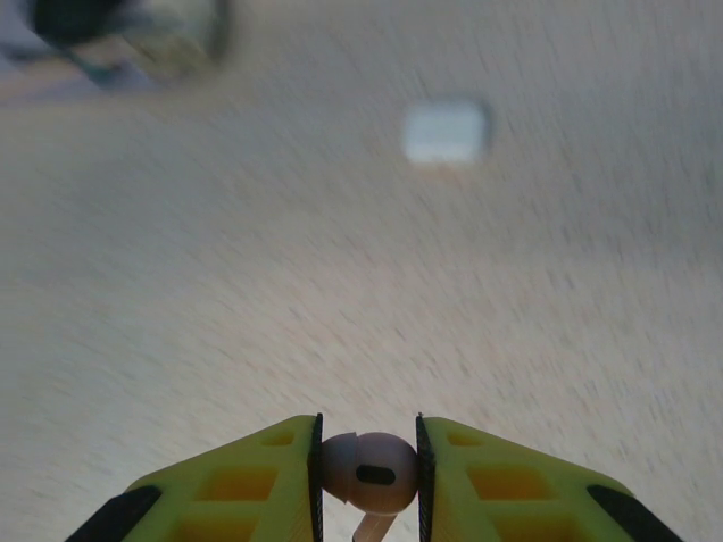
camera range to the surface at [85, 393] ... 37.2 centimetres
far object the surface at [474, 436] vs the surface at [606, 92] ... The surface at [606, 92]
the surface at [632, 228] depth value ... 27.6 centimetres
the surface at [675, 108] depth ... 28.5 centimetres
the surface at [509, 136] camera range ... 31.4 centimetres
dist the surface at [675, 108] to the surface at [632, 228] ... 8.6 centimetres
